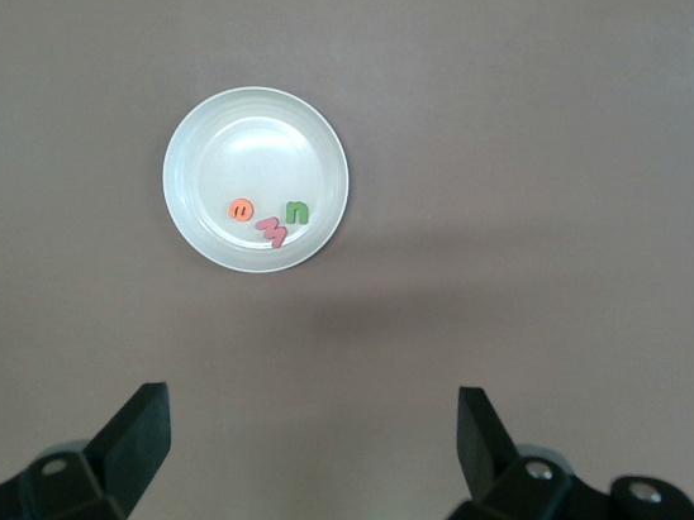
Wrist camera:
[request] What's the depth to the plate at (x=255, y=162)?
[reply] The plate at (x=255, y=162) lies at roughly 53.7 cm from the camera.
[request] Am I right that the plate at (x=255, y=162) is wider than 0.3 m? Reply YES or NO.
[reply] NO
